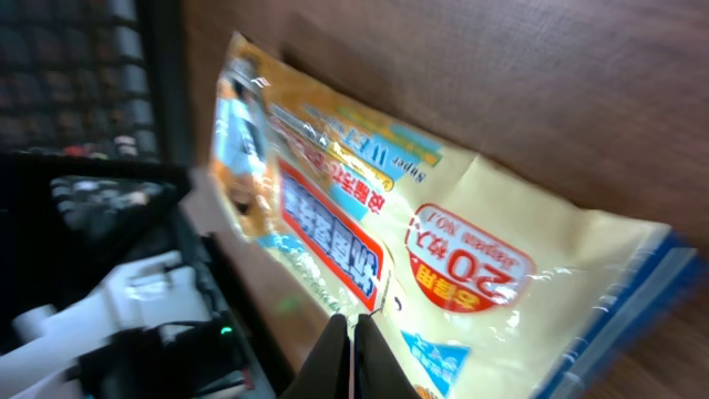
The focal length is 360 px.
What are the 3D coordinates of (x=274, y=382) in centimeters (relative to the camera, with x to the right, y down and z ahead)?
(-7.5, 18.1, 35.0)

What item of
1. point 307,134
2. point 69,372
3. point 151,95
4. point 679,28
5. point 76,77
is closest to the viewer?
point 679,28

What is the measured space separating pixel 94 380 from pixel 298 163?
0.28 metres

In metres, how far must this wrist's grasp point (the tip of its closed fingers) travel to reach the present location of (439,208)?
0.07

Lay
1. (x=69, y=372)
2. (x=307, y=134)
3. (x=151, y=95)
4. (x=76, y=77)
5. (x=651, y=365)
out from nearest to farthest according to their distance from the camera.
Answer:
(x=651, y=365), (x=307, y=134), (x=69, y=372), (x=76, y=77), (x=151, y=95)

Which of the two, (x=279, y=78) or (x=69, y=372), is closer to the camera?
(x=279, y=78)

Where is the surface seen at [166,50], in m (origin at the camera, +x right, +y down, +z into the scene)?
(-0.191, -0.153, 0.370)

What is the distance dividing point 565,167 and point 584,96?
21 mm

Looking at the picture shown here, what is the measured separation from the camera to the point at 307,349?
12.34 inches

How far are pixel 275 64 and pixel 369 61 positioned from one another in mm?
55

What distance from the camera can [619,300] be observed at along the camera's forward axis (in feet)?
0.34

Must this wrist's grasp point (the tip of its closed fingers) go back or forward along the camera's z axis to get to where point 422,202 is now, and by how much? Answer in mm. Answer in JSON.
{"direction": "forward", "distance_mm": 50}

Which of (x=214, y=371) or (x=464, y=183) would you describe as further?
(x=214, y=371)

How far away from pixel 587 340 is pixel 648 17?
9.4cm

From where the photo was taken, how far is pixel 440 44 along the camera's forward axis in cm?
13.5

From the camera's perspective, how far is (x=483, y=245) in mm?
130

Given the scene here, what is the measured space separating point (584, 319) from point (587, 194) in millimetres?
40

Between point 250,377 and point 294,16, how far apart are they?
34.7cm

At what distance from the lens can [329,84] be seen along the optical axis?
0.19m

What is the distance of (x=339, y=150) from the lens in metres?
0.17

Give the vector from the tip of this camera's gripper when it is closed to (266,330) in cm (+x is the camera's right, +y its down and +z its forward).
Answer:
(-9.2, 10.9, 29.3)

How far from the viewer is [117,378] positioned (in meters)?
0.31

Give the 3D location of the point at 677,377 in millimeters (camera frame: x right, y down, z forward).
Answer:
(92, 50, 101)

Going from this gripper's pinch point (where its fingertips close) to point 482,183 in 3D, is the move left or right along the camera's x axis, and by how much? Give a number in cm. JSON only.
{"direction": "right", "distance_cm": 4.8}

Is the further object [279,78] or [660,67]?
[279,78]

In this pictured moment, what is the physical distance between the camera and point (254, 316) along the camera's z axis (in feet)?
1.30

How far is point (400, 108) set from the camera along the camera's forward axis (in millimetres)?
158
